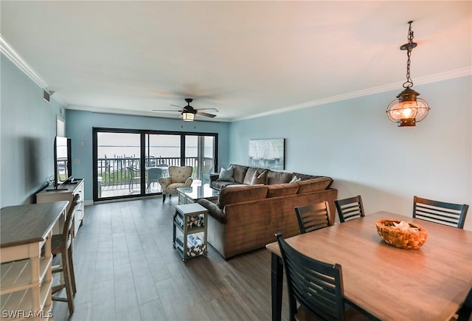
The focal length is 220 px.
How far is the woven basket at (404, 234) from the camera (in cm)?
157.3
